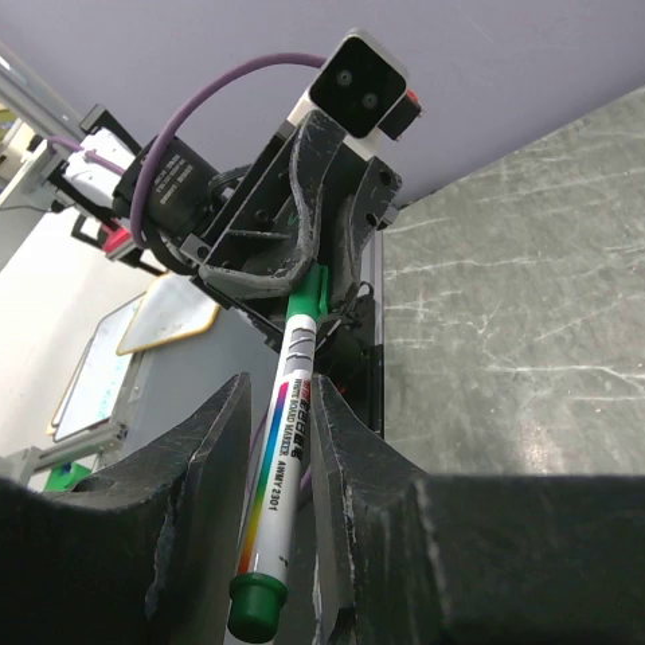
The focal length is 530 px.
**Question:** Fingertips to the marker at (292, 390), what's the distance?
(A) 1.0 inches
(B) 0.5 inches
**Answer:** (B)

